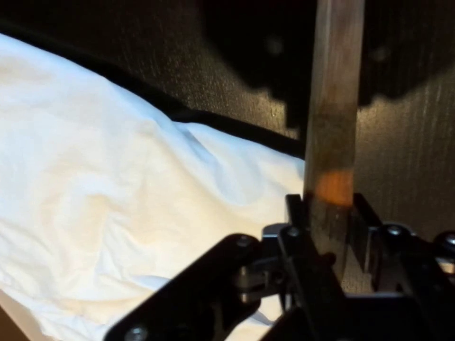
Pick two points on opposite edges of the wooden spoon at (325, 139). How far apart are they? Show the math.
True size ≈ 2.1 cm
Opposite edges: (306, 138), (355, 141)
Size in pixels = √((355 - 306)² + (141 - 138)²) = 49 px
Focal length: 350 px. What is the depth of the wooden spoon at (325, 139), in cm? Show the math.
Depth = focal length · true size / size in pixels = 350 · 2.1 / 49 = 15.0 cm
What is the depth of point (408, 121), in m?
0.211
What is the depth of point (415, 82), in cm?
19.8
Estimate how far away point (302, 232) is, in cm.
12.7
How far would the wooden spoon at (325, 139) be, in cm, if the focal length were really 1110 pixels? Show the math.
Depth = focal length · true size / size in pixels = 1110 · 2.1 / 49 = 47.6 cm
